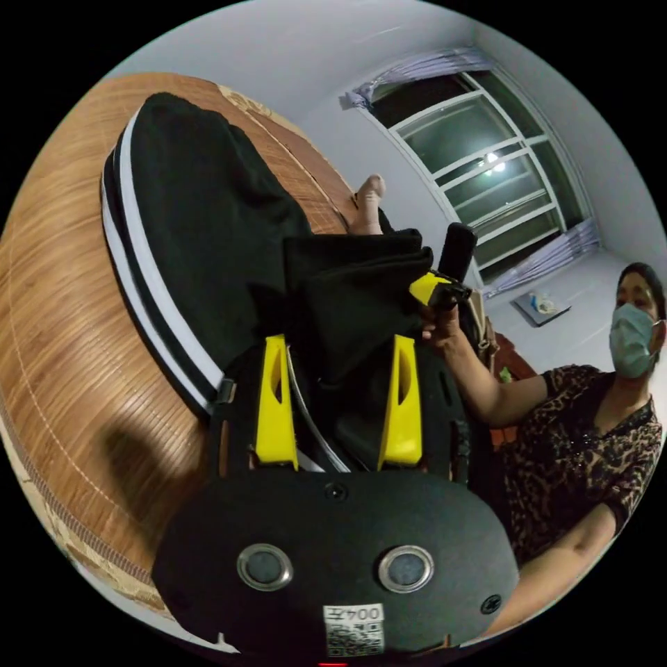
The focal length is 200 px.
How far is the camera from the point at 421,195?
69.99 inches

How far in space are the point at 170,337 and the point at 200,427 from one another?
7.9 centimetres

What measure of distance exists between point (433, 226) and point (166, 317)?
2.578m

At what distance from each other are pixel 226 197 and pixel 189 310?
19.5cm

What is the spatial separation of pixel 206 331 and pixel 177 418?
79mm

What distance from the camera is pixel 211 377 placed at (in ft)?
0.449

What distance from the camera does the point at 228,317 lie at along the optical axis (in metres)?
0.173

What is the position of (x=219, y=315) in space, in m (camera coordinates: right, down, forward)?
(-0.110, -0.023, 0.166)

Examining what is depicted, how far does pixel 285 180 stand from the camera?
44.7 centimetres

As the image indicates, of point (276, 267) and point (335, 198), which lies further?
point (335, 198)

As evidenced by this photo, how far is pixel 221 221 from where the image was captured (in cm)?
19.7

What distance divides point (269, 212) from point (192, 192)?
5.45 inches

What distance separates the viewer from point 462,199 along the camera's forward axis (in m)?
1.792

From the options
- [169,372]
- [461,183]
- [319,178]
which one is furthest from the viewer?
[461,183]

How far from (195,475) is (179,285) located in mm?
160

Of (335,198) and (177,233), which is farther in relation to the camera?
(335,198)

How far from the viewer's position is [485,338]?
0.867m

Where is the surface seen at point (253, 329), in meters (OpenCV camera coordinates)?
(-0.085, -0.011, 0.193)

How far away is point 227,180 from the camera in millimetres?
210

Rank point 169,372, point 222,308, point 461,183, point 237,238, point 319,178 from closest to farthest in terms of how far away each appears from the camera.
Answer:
point 169,372
point 222,308
point 237,238
point 319,178
point 461,183

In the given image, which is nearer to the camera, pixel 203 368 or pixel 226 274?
pixel 203 368

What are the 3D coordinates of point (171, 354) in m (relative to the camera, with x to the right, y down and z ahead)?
(-0.128, 0.012, 0.122)

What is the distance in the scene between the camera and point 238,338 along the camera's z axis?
0.577ft
